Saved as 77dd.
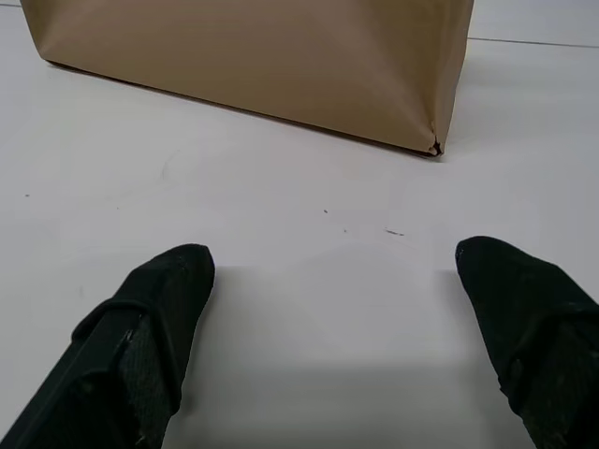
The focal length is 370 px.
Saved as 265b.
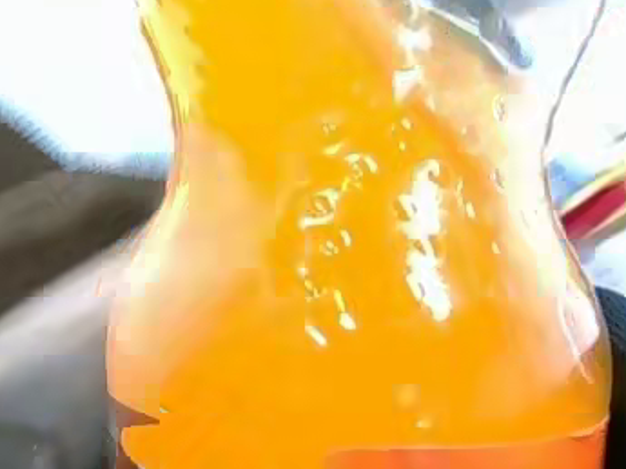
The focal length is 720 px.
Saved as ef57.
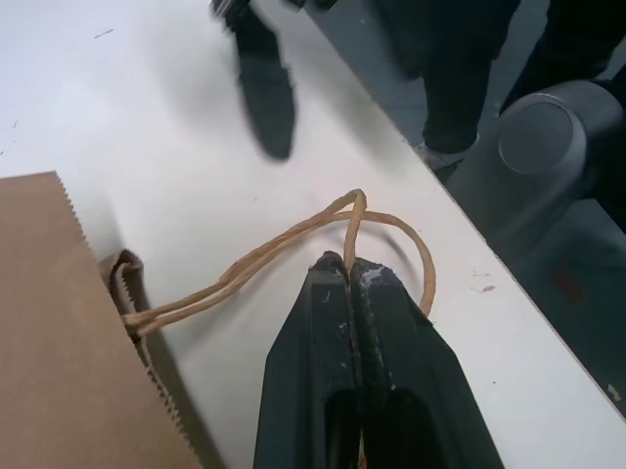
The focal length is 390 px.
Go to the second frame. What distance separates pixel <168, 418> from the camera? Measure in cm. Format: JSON {"value_cm": 7}
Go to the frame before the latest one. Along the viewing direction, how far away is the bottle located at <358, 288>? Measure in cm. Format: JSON {"value_cm": 7}
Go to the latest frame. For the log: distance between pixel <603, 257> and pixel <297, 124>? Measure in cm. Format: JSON {"value_cm": 90}
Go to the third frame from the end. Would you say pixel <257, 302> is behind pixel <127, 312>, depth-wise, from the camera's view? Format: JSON {"value": true}
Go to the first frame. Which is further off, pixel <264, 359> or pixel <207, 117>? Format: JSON {"value": "pixel <207, 117>"}
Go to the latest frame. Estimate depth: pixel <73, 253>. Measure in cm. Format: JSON {"value_cm": 11}
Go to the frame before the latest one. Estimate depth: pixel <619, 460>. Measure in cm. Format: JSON {"value_cm": 8}
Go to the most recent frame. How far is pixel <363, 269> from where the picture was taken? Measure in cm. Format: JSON {"value_cm": 8}
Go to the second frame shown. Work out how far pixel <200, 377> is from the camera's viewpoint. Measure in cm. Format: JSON {"value_cm": 7}
